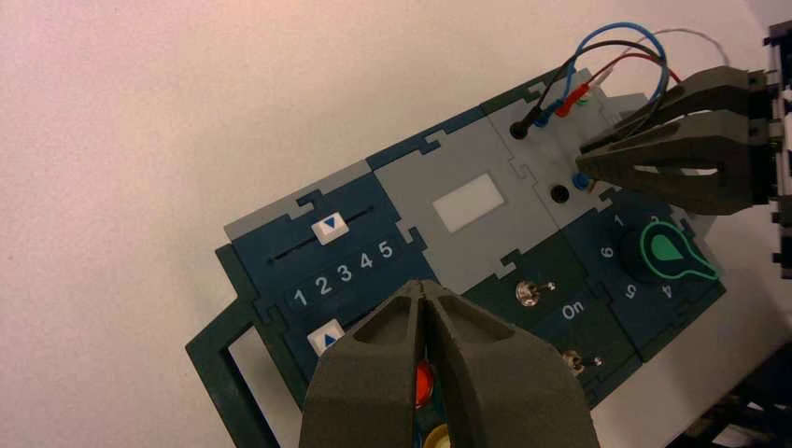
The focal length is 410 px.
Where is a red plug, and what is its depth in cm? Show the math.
Location: (581, 91)
Endpoints: (559, 115), (587, 83)
Size in pixels = √((587 - 559)² + (115 - 83)²) = 43 px
Actual size ≈ 3.1 cm
Distance = focal length × actual size / size in pixels = 410 × 3.1 / 43 = 29.6 cm
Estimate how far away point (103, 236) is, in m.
0.30
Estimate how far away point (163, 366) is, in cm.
29.1
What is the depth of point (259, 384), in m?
0.30
